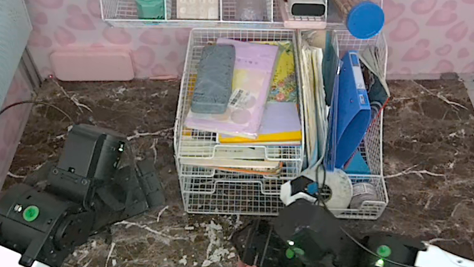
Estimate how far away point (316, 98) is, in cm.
88.5
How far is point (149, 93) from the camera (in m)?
1.208
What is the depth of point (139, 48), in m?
1.190
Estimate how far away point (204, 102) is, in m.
0.849
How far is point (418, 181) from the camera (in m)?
1.036
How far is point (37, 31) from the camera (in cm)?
115.7
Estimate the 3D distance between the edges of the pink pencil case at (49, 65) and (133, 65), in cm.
21.6
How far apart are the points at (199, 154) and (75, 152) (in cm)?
34.2
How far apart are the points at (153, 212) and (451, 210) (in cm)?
62.6
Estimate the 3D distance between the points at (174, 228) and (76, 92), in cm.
47.8
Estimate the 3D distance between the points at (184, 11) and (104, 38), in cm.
29.8
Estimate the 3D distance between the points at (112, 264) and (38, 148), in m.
0.357
